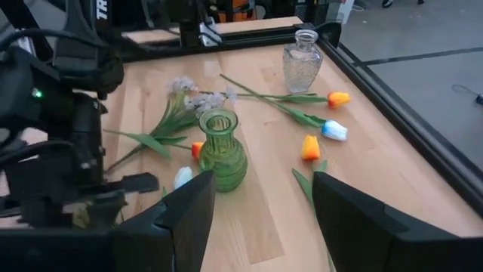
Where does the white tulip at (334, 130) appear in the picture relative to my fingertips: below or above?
above
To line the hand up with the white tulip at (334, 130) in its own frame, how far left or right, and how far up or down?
right 15.8 cm and down 9.0 cm
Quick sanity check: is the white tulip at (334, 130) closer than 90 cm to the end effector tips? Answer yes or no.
yes
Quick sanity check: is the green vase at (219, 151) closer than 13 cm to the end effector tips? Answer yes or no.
no
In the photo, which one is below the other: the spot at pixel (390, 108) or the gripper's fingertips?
the gripper's fingertips
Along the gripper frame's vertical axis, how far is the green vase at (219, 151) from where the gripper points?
down 7.7 cm
